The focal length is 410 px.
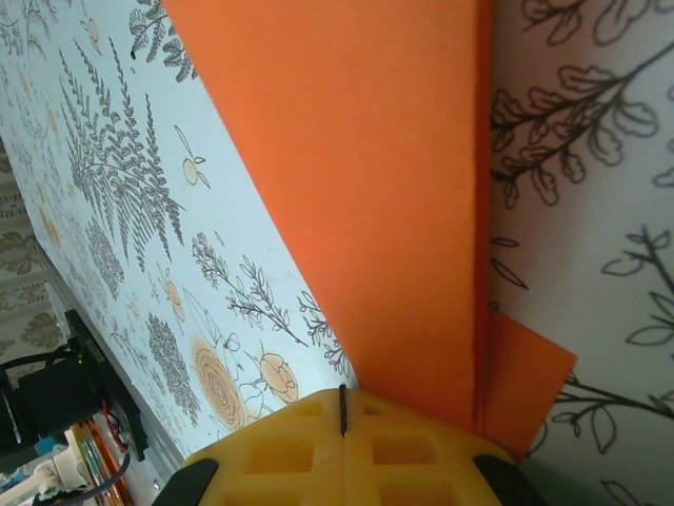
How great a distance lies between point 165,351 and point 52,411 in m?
0.255

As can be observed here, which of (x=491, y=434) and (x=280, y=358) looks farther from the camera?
(x=280, y=358)

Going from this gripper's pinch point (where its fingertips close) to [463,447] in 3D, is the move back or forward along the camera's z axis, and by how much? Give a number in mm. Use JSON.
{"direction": "back", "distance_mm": 29}

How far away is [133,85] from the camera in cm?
13.3

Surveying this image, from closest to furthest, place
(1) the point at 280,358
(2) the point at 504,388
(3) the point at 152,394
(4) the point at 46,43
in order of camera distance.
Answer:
(2) the point at 504,388 → (1) the point at 280,358 → (4) the point at 46,43 → (3) the point at 152,394

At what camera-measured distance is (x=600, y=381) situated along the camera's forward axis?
0.051 metres

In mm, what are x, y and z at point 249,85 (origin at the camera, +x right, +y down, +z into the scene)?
(-18, -33, 81)

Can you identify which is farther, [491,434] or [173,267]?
[173,267]

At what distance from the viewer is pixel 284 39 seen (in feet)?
0.224

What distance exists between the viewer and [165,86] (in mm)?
116

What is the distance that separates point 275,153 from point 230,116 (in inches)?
0.69

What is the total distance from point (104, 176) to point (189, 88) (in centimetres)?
11.3

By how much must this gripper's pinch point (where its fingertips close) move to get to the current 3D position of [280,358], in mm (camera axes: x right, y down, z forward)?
(-18, -6, 22)

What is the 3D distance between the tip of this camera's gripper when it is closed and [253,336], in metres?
0.042

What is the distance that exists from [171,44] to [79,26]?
0.262ft

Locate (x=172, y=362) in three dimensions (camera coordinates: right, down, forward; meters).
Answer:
(-0.085, 0.055, 0.207)

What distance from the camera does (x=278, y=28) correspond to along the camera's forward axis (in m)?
0.068

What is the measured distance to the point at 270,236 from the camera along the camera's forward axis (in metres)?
0.099

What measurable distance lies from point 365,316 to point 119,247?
18.1 centimetres

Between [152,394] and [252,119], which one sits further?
[152,394]

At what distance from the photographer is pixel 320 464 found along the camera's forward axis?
6.1 cm

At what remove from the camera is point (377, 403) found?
0.081m

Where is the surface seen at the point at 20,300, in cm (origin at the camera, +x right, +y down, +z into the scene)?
(-49.4, 7.4, 62.8)

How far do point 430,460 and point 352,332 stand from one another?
27 millimetres

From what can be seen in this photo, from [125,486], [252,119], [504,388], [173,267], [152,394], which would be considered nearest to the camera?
[504,388]

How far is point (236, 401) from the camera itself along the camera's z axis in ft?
0.502

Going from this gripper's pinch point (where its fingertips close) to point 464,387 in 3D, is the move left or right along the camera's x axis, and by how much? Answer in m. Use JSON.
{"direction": "right", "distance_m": 0.019}
